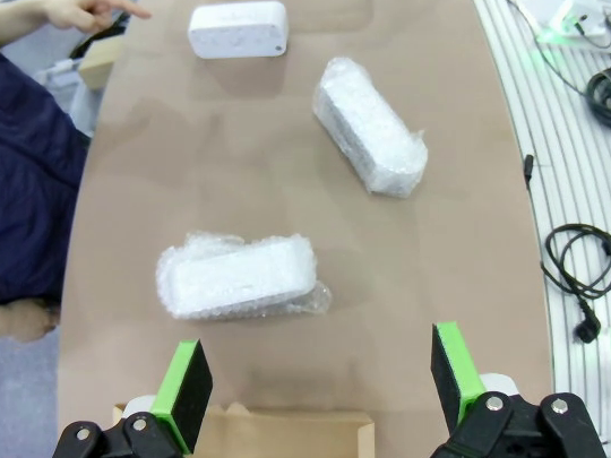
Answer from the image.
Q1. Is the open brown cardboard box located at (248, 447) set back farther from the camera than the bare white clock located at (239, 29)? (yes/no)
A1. no

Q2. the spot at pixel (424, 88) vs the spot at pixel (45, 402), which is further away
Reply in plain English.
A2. Between the spot at pixel (424, 88) and the spot at pixel (45, 402), the one lying at greater depth is the spot at pixel (45, 402).

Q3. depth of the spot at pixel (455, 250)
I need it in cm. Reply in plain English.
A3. Relative to the camera, the spot at pixel (455, 250) sits at a depth of 45.6 centimeters.

